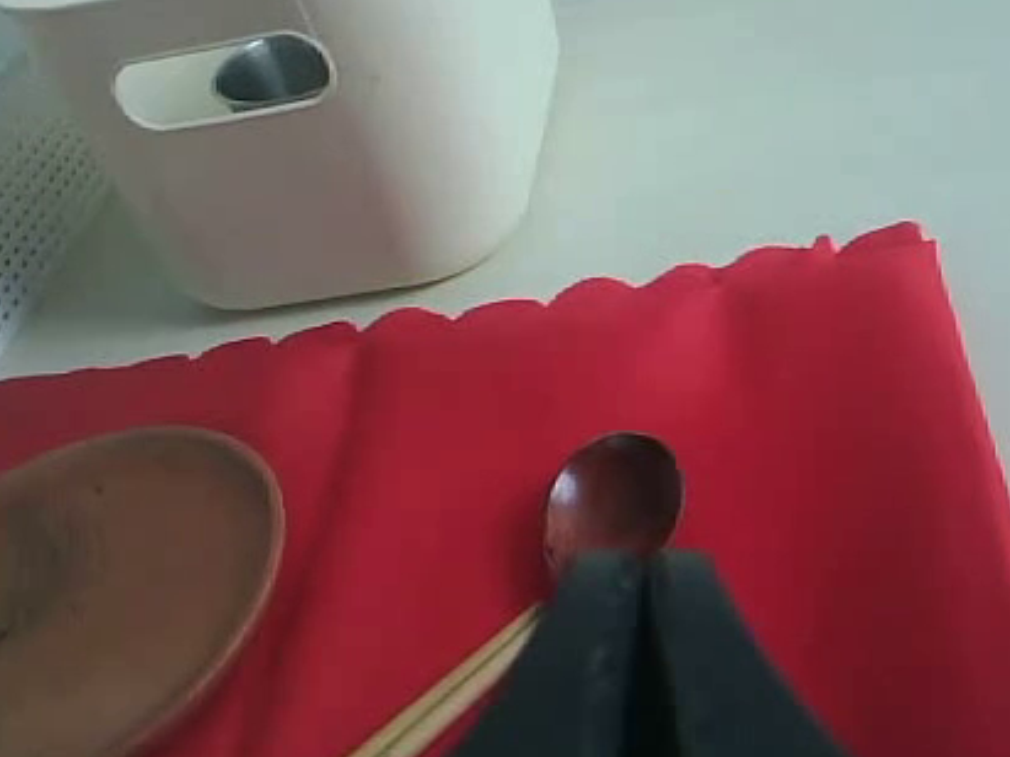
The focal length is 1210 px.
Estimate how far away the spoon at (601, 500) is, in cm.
35.4
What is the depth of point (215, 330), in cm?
50.2
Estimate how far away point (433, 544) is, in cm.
36.6
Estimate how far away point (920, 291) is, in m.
0.401
